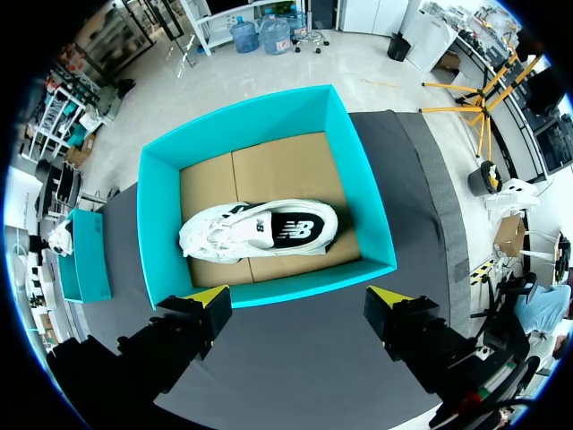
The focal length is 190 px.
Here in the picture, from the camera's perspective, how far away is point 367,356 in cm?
31.8

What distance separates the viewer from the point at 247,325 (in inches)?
13.28

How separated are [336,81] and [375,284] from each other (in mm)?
1682

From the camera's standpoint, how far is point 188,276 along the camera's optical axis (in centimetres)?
34.0

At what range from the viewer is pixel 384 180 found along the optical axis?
0.366 m

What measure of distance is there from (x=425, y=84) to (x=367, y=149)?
1.982 m

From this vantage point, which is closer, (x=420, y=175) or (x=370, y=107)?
(x=420, y=175)

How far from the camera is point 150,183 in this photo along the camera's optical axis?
0.270m

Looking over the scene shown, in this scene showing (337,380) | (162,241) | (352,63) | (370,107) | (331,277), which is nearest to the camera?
(331,277)

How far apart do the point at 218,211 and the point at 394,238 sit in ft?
1.119

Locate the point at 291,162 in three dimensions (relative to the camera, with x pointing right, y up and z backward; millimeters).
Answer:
(-15, 118, -371)

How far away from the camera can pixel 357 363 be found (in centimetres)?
31.6

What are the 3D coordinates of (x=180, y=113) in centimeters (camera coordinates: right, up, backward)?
(-113.9, 103.2, -132.9)

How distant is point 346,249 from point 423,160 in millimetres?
295

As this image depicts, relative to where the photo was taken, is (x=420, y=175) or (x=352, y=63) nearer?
(x=420, y=175)

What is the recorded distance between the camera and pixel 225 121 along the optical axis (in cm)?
27.5

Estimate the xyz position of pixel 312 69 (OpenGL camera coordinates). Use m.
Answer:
(0.131, 1.413, -1.340)

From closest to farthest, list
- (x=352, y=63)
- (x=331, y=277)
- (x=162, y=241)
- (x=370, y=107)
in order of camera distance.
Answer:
(x=331, y=277) → (x=162, y=241) → (x=370, y=107) → (x=352, y=63)

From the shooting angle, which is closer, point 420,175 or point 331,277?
point 331,277

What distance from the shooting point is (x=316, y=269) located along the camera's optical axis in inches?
13.47

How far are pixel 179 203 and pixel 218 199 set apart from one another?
0.102 metres

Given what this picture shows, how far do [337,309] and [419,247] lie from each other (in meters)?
0.219

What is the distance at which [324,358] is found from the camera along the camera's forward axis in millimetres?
322
